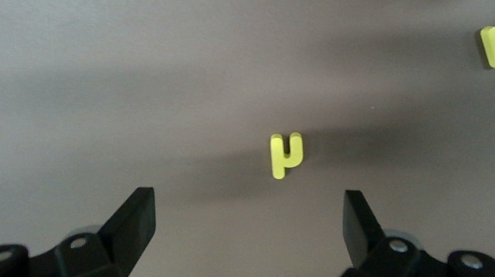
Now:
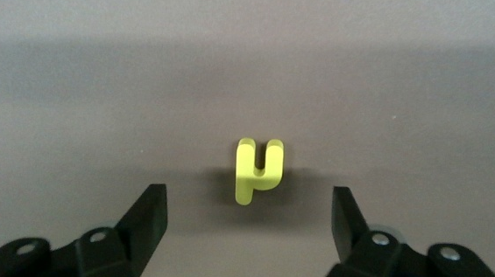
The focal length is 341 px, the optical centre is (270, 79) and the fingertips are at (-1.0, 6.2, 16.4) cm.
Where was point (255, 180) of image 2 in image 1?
[285, 161]
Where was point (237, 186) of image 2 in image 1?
[273, 166]
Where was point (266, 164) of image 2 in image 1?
[291, 149]
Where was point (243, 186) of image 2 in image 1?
[277, 166]
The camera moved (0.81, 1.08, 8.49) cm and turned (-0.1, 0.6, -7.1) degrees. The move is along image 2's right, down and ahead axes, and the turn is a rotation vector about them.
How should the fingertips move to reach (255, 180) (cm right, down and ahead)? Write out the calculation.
Same point in image 1: (285, 161)
Lens distortion: small
Without the rotation = (285, 161) rotated by (0.1, -0.6, 7.1) degrees = (271, 161)
Parallax in y = 161 − 180 = -19 px
Pixels from centre = 161 − 79 = 82 px
Depth = (focal length × move down − pixels from centre × move ahead) / parallax = (341 × 1.08 − 82 × 8.49) / (-19) = (368.28 − 696.18) / (-19) = -327.9 / (-19) = 17.3 cm
Right of the camera = (x − centre x) × depth / focal length = (255 − 270) × 17.3 / 341 = -0.8 cm
Down from the camera = (y − centre y) × depth / focal length = (180 − 79) × 17.3 / 341 = 5.1 cm
Offset = (right, down, depth) − fingertips = (-0.8, 5.1, 17.3) − (-1.0, 6.2, 16.4) = (0.2, -1.1, 0.9) cm
Between the fingers? maybe
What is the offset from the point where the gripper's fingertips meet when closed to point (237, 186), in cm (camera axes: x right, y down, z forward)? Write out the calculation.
Same point in image 1: (273, 166)
Lens distortion: small
Without the rotation = (273, 166) rotated by (0.1, -0.6, 7.1) degrees = (259, 165)
Parallax in x = 259 − 237 = 22 px
Pixels from centre = 259 − 270 = -11 px
Depth = (focal length × move right − pixels from centre × move ahead) / parallax = (341 × 0.81 − (-11) × 8.49) / 22 = (276.21 − (-93.39)) / 22 = 369.6 / 22 = 16.8 cm
Right of the camera = (x − centre x) × depth / focal length = (237 − 270) × 16.8 / 341 = -1.6 cm
Down from the camera = (y − centre y) × depth / focal length = (186 − 79) × 16.8 / 341 = 5.3 cm
Offset = (right, down, depth) − fingertips = (-1.6, 5.3, 16.8) − (-1.0, 6.2, 16.4) = (-0.6, -0.9, 0.4) cm
Between the fingers? yes
